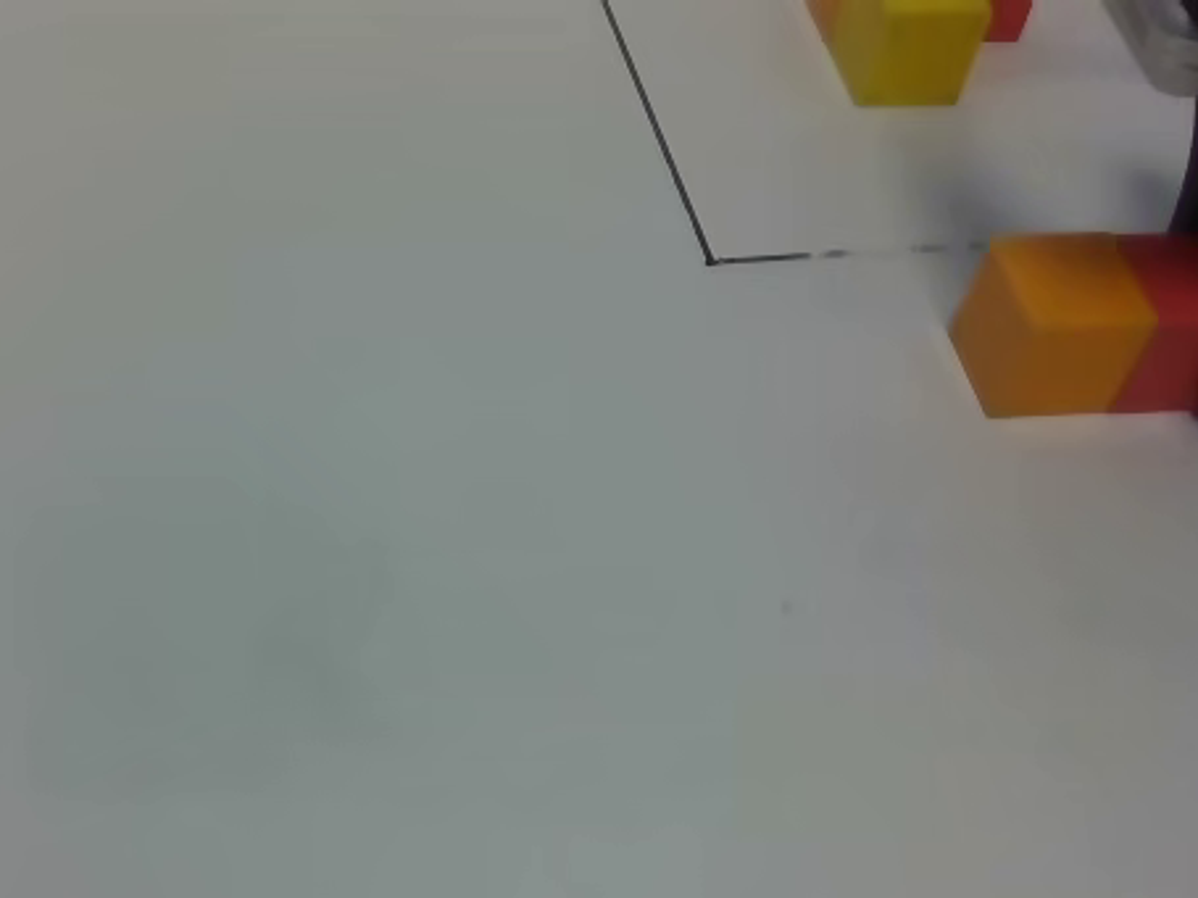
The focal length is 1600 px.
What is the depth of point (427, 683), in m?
0.435
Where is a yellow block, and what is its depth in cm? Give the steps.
Pixel: (901, 51)
Opposite edges: (833, 52), (975, 52)
Size in pixels = 975 - 833 = 142 px
Real size ~ 5.1 cm
Distance = focal length * real size / size in pixels = 1600 * 5.1 / 142 = 57.5 cm
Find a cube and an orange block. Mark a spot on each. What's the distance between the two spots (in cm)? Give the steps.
Cube: pixel (1186, 275), depth ~ 48.7 cm
Orange block: pixel (1051, 330), depth ~ 47.8 cm
Gap across the image ~ 4.7 cm
Depth gap = 48.7 - 47.8 = 0.9 cm
Straight-line distance = sqrt(gap across the image**2 + depth gap**2) = sqrt(4.7**2 + 0.9**2) = 4.8 cm
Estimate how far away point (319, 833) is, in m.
0.405
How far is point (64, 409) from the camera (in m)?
0.491
